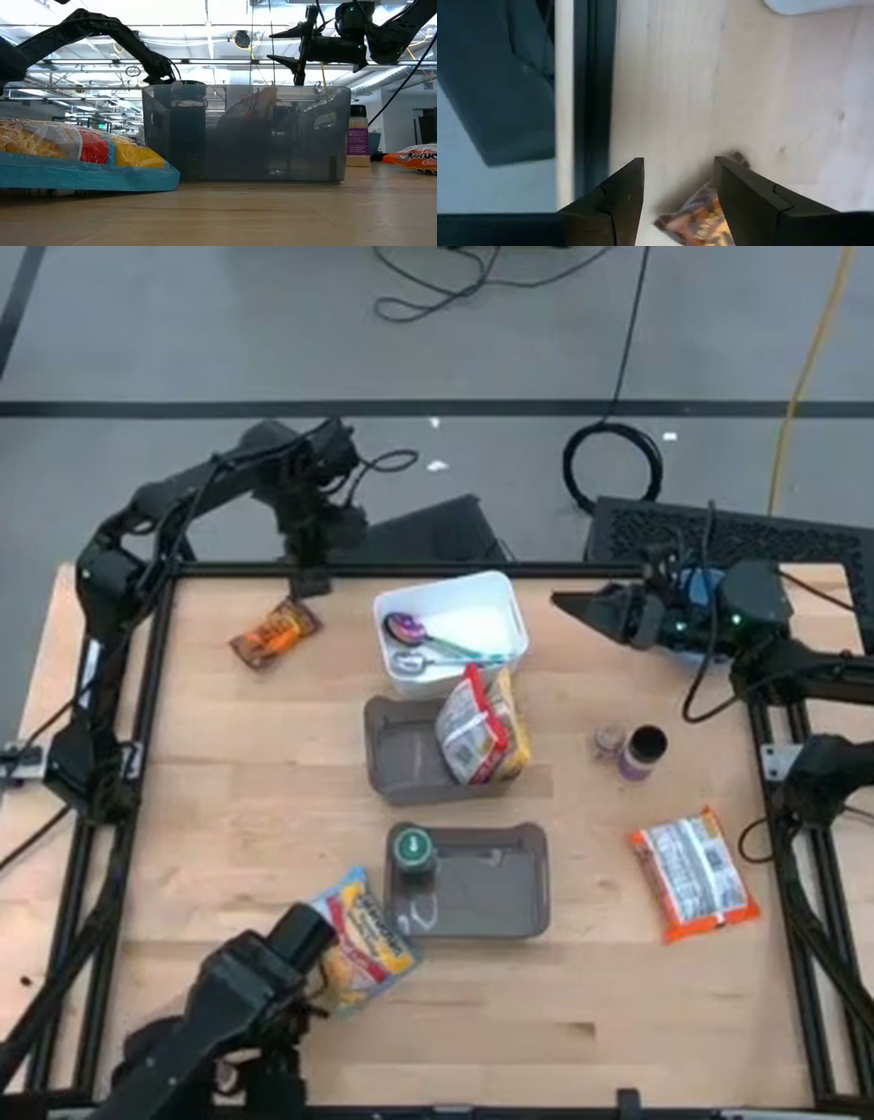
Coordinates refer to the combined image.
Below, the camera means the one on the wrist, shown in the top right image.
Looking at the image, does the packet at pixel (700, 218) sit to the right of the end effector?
Yes.
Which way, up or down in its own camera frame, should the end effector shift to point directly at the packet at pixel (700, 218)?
Down.
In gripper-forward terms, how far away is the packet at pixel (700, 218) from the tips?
About 2.2 cm.
